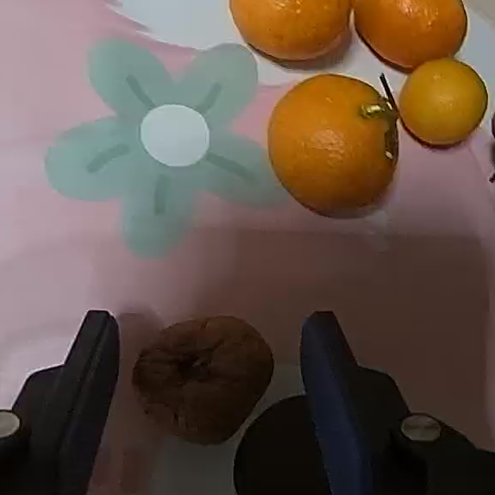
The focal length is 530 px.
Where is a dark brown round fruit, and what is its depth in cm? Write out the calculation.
Pixel: (203, 372)
Opposite edges: (153, 338), (253, 409)
Apparent span = sqrt((253 - 153)^2 + (409 - 338)^2) = 123 px
True span: about 2.8 cm
Distance from the camera = focal length * true span / apparent span = 530 * 2.8 / 123 = 12.1 cm
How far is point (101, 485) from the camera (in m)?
0.118
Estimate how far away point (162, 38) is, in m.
0.173
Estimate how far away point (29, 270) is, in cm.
13.4
